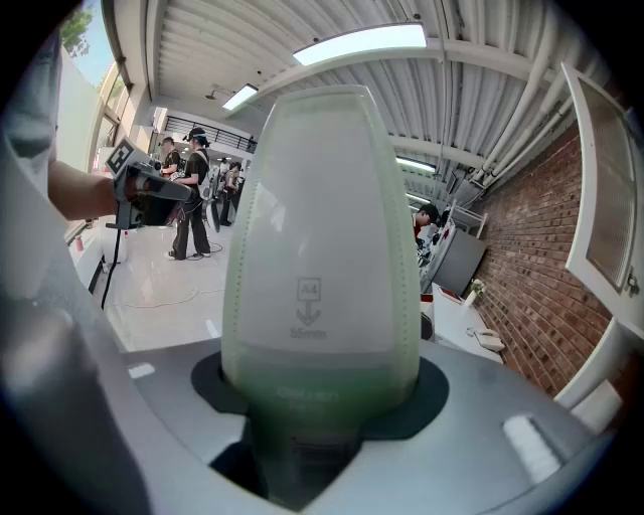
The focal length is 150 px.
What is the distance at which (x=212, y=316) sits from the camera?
3.717ft

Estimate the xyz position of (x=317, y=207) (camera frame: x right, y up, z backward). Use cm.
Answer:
(-0.2, 2.0, -6.2)

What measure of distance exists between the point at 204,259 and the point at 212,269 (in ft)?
1.002

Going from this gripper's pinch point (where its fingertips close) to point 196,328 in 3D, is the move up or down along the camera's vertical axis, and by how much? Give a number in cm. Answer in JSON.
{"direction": "down", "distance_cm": 54.7}

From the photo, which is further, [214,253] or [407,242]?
[214,253]

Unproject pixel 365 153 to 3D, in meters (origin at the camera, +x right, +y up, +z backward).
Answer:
(0.023, 0.053, -0.069)

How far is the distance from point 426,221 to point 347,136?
173.1cm

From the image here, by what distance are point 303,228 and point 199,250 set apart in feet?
8.231

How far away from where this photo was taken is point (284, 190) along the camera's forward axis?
6.5 centimetres

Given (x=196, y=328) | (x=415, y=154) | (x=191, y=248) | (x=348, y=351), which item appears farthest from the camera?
(x=415, y=154)

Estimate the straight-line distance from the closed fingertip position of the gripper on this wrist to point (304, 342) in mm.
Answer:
60

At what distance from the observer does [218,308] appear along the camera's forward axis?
4.052ft

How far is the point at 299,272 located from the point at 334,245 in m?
0.017

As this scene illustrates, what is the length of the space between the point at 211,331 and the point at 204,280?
2.419 feet

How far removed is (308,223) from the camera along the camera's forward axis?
61mm

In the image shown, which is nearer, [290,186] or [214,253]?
[290,186]

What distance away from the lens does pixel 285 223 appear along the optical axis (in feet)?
0.201

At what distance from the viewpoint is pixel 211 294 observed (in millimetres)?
1354

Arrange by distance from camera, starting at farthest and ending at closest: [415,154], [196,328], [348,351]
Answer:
[415,154]
[196,328]
[348,351]

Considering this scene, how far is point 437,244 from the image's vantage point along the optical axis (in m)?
2.301

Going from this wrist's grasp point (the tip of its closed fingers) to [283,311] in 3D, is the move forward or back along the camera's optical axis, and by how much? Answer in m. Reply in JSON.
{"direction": "back", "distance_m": 0.053}

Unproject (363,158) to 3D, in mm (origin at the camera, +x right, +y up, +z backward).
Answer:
(21, 49, -68)

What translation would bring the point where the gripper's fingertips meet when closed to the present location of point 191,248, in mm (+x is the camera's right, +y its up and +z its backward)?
(-2019, 151, -1838)

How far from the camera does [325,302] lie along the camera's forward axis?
0.054 meters

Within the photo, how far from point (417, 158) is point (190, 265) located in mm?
4558

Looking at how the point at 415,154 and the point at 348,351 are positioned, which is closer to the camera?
the point at 348,351

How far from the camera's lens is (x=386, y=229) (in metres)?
0.060
